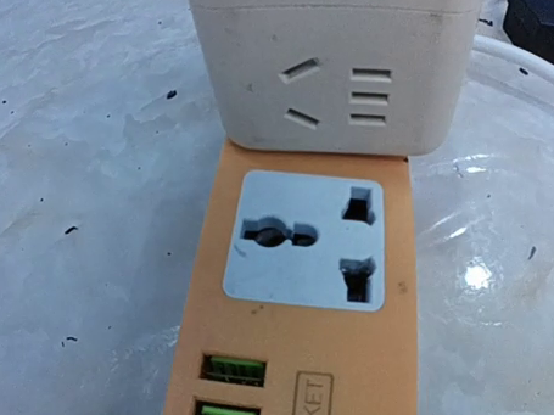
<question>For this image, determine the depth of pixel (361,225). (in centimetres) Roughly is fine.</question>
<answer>approx. 10 centimetres</answer>
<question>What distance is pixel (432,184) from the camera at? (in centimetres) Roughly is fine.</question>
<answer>approx. 14 centimetres</answer>
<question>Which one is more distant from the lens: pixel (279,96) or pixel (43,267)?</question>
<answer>pixel (43,267)</answer>
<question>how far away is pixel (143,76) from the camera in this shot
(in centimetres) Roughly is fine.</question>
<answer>approx. 19 centimetres</answer>
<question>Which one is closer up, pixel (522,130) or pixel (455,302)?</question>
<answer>pixel (455,302)</answer>
